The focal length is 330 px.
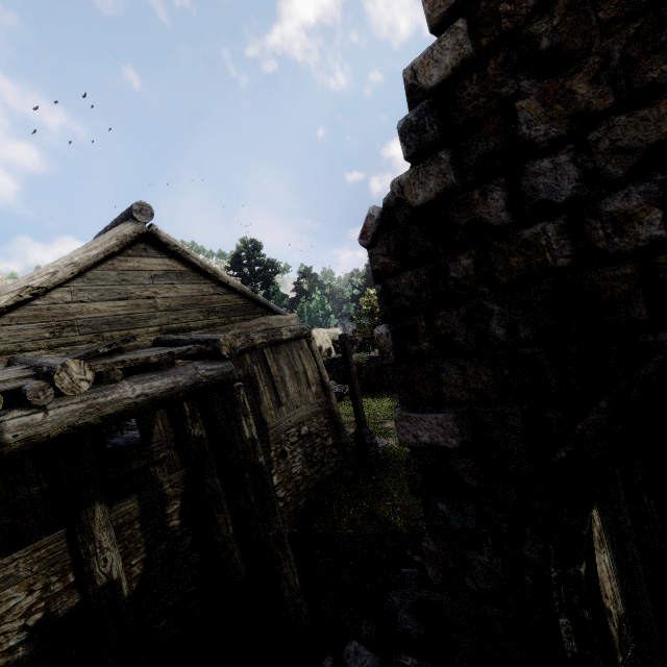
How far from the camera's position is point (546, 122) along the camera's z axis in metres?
2.17

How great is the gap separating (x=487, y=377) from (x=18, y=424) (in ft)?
15.8

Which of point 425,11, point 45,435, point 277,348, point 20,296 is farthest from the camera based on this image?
point 277,348

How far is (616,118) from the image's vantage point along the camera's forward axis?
1924 millimetres

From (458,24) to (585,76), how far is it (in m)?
1.05

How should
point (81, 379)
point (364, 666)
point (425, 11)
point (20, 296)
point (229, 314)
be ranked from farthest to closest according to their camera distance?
point (229, 314), point (20, 296), point (364, 666), point (81, 379), point (425, 11)

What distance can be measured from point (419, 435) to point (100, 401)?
3989 millimetres

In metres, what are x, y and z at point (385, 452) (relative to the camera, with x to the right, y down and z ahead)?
(1.97, 4.56, 12.73)

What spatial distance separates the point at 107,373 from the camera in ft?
15.0

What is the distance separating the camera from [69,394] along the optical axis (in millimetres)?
4125

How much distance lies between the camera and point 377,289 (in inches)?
131

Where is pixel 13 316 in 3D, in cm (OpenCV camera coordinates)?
(-531, -29, 553)

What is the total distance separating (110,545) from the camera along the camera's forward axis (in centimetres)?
553

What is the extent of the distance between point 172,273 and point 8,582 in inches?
230

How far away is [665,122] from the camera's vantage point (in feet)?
5.86

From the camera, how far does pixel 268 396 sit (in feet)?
30.1

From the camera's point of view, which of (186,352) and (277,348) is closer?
(186,352)

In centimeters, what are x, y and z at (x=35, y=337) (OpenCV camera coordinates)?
(-512, 6, 574)

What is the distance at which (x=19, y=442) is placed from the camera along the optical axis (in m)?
3.63

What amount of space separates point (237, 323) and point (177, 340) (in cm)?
244

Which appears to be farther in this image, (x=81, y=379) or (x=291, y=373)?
(x=291, y=373)

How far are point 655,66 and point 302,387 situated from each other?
30.8ft

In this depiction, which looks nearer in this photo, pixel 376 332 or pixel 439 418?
pixel 439 418
